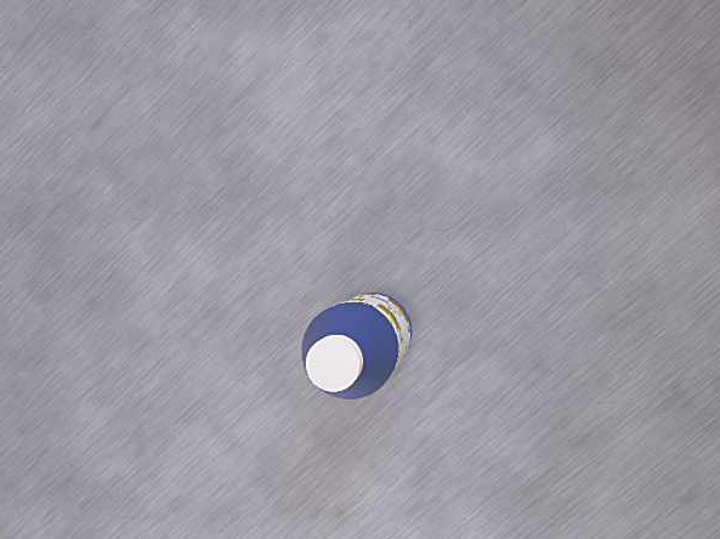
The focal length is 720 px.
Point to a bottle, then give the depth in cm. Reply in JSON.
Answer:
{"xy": [356, 345], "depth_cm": 40.7}

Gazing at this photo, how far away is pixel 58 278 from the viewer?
60.2 centimetres

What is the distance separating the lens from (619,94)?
0.529m

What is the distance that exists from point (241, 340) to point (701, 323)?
0.347 meters

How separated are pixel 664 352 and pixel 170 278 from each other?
1.261ft

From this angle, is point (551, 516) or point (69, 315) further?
point (69, 315)

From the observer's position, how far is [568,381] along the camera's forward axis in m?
0.540

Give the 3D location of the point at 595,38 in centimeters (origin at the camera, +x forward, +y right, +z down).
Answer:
(53.0, 17.2, -16.9)

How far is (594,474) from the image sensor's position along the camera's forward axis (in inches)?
21.23

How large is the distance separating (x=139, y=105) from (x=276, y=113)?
116 mm

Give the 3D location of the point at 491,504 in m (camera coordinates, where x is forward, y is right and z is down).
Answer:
(0.552, 0.100, 0.179)

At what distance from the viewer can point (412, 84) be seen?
552 mm

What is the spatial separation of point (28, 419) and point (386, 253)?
336 mm

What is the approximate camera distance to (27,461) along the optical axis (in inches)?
24.08

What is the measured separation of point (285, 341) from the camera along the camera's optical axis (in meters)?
0.573

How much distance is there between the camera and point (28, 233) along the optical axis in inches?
23.84

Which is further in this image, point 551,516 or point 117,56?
point 117,56
